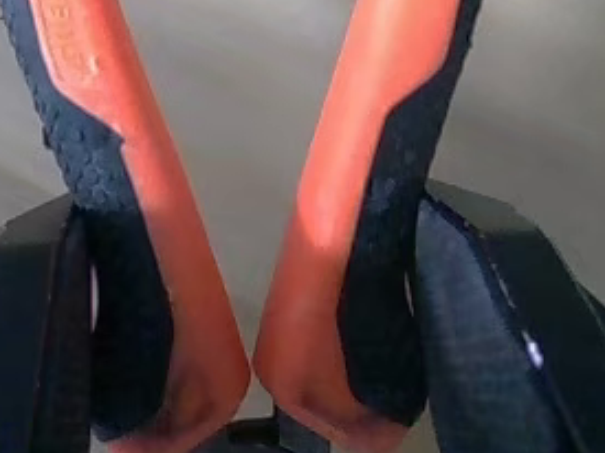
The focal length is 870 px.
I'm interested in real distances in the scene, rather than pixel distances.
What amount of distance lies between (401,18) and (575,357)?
1.28 inches

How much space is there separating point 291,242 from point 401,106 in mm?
18

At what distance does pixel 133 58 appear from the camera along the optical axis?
0.265 ft

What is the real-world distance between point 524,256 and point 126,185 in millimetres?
36

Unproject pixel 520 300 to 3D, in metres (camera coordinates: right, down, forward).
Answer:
(0.017, 0.006, 0.074)

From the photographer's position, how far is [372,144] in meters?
0.082

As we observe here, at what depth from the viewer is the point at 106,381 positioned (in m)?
0.084

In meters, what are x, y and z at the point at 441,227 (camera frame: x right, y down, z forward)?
(0.012, 0.000, 0.083)

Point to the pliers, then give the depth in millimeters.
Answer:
(97, 56), 78 millimeters

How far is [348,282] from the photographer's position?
0.085 m

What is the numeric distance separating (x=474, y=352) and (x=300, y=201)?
2.2 centimetres

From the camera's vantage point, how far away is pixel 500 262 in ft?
0.254

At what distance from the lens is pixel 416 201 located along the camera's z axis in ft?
0.281

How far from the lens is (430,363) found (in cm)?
8.9

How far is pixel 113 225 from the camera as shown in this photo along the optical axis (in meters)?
0.080
